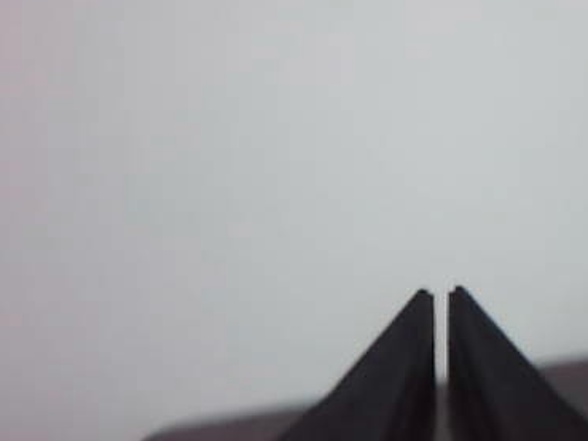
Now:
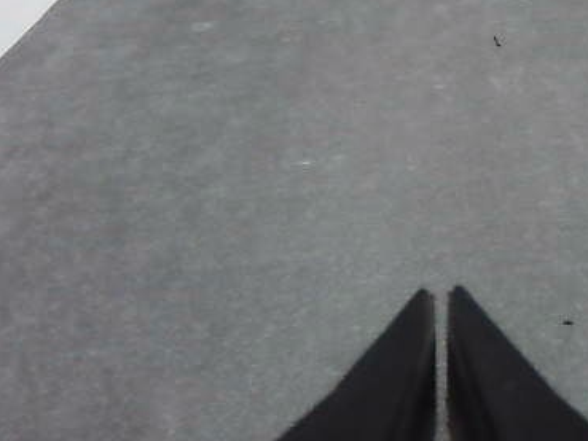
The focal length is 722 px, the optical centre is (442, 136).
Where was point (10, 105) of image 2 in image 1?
out of view
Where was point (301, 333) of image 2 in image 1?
out of view
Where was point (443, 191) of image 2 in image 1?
out of view
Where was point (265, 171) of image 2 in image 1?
out of view
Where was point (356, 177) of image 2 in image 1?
out of view
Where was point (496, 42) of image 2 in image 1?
out of view
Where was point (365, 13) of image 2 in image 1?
out of view
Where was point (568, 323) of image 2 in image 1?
out of view
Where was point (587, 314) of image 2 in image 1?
out of view
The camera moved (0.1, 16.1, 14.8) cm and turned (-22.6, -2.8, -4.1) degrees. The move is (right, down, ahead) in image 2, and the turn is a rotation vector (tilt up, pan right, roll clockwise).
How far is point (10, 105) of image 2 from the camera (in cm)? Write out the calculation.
In image 1: out of view, so can't triangulate
Depth by eye ≈ 44.5 cm
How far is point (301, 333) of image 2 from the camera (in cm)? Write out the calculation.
In image 1: out of view, so can't triangulate
Depth by eye ≈ 27.5 cm
